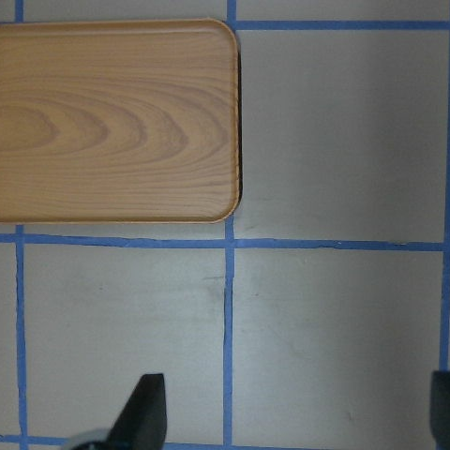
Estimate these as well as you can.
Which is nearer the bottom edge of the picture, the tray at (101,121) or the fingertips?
The fingertips are closer to the bottom edge than the tray at (101,121).
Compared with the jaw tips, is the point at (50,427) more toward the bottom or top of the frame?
The point at (50,427) is closer to the bottom edge than the jaw tips.
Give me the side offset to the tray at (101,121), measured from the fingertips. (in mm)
My estimate is 192 mm to the left.
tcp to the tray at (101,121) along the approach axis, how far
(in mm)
Approx. 342 mm.
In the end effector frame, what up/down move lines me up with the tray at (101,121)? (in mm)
Moving 140 mm up aligns it.
